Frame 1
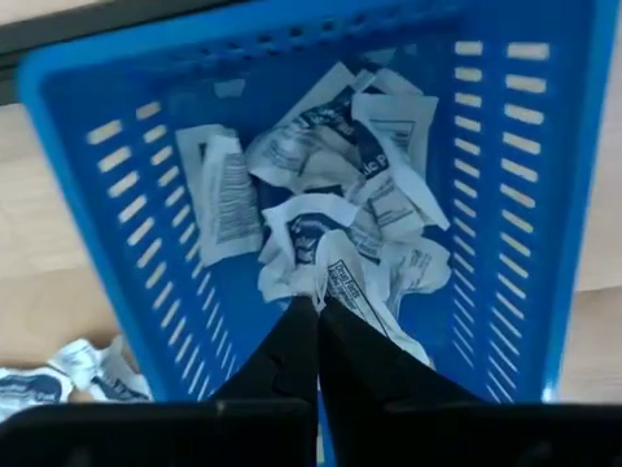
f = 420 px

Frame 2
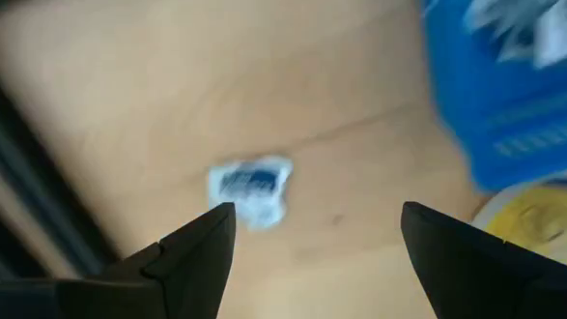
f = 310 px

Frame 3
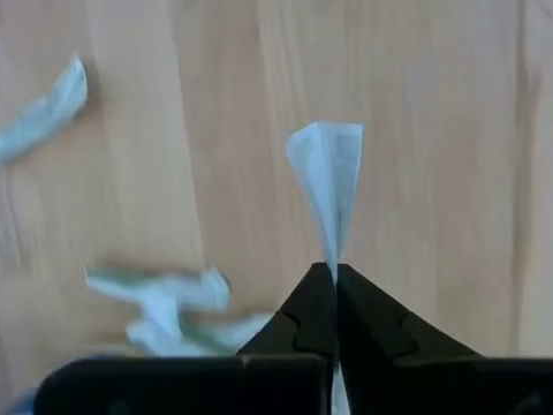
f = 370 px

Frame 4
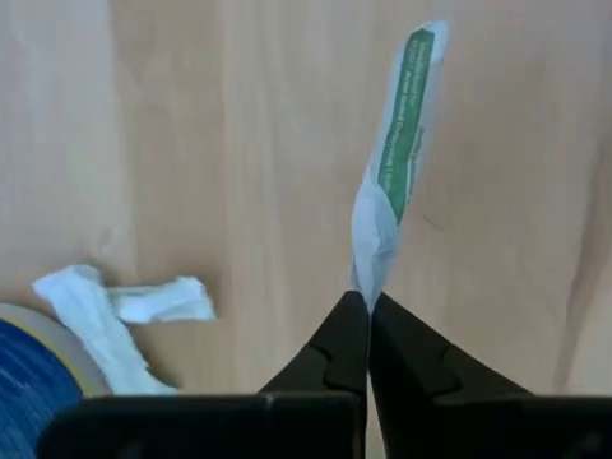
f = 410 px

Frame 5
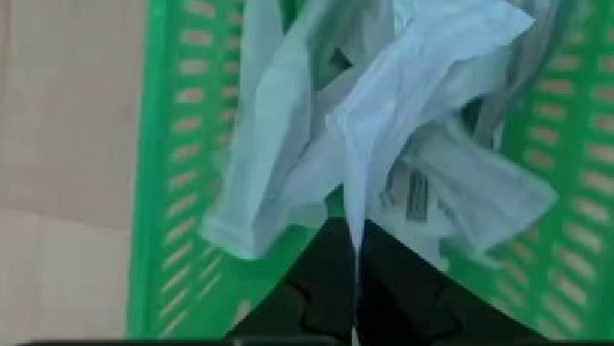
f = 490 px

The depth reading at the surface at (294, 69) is 12.5 cm.
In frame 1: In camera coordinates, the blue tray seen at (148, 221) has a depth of 11.7 cm.
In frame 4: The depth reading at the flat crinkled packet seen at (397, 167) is 11.5 cm.
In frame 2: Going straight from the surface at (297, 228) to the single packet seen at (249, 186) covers 4.5 cm.
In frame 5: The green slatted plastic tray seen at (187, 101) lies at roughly 11.5 cm from the camera.
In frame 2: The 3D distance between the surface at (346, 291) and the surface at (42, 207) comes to 20.2 cm.
